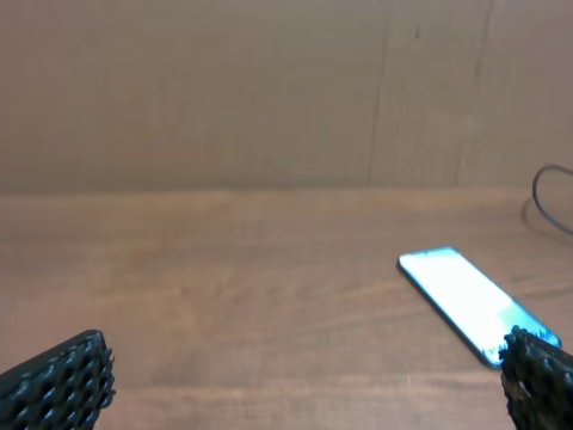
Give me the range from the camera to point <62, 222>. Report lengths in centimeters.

53.8 cm

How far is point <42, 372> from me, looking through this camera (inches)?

2.9 in

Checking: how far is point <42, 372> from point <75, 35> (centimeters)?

59.1 cm

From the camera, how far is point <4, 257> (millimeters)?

463 mm

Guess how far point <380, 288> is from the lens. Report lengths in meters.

0.402 m

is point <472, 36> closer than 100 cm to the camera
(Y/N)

Y

